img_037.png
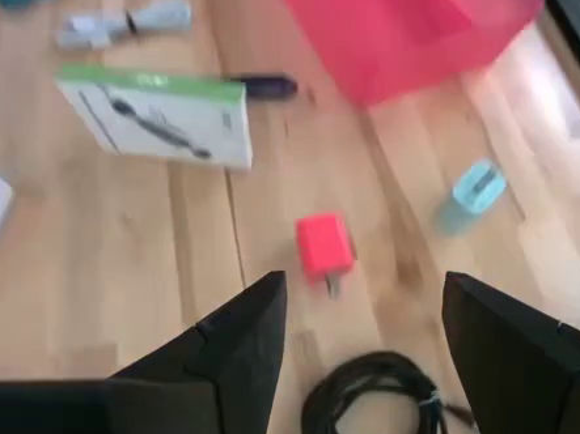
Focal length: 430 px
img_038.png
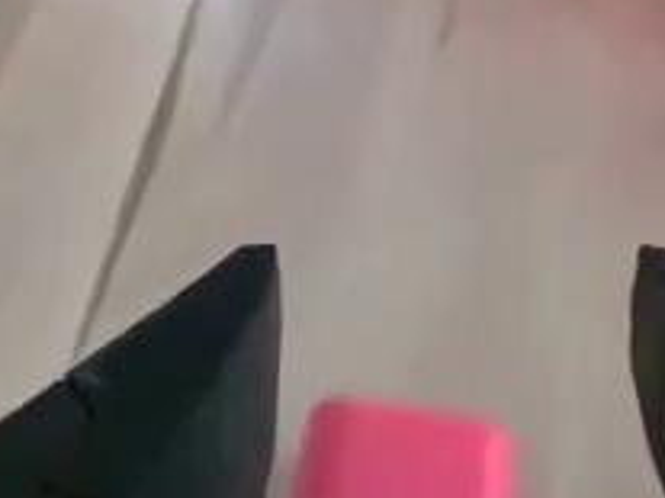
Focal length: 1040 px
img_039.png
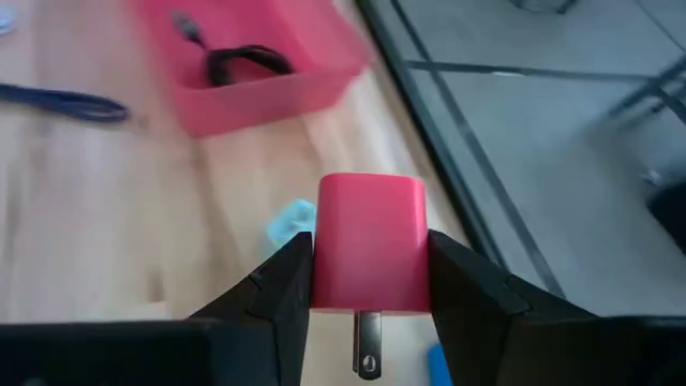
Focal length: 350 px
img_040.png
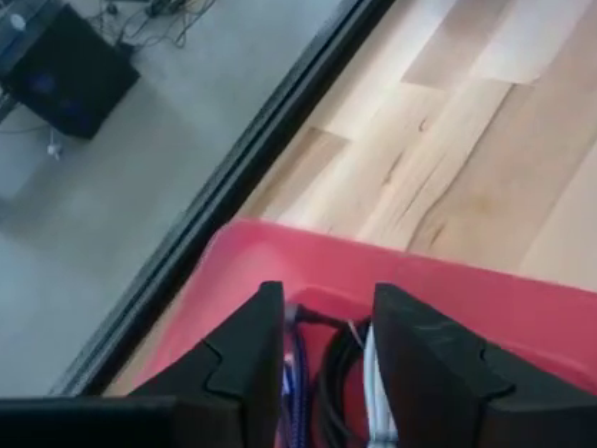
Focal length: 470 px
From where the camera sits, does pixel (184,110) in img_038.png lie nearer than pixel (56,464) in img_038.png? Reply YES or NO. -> NO.
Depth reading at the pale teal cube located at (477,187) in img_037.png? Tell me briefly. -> Looks like 29.5 centimeters.
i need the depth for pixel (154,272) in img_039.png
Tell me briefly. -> That's 24.3 centimeters.
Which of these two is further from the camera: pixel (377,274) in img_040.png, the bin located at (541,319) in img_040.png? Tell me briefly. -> Pixel (377,274) in img_040.png, I'd say.
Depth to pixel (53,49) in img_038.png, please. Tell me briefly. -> I'd say 22.0 centimeters.
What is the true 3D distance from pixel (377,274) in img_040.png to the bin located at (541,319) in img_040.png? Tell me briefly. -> Straight line: 6.8 centimeters.
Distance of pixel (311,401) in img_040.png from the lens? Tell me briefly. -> Somewhere near 22.4 centimeters.
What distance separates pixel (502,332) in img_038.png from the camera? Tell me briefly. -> Close to 20.1 centimeters.
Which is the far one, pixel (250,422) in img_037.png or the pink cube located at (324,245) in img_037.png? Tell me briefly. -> It would be the pink cube located at (324,245) in img_037.png.
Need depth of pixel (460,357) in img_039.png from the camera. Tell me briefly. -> The camera is 8.2 centimeters from pixel (460,357) in img_039.png.
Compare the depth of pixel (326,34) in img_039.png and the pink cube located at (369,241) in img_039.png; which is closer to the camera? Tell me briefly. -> The pink cube located at (369,241) in img_039.png is in front.
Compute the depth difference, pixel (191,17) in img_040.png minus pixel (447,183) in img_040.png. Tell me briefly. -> Depth difference is 226.4 centimeters.
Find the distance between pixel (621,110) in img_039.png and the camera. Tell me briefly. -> That's 240.5 centimeters.
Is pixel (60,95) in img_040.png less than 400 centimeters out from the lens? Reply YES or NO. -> YES.
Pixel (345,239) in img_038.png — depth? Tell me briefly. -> 20.7 centimeters.
